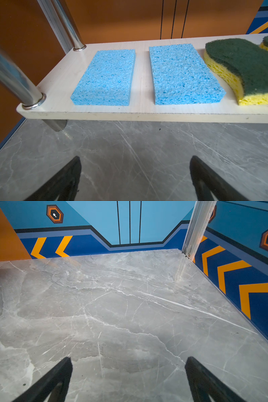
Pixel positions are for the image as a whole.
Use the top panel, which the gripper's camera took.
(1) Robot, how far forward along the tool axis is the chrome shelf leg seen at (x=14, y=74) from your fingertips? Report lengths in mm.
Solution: 69 millimetres
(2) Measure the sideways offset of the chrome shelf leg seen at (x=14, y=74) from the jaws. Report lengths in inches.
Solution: left: 5.5 inches
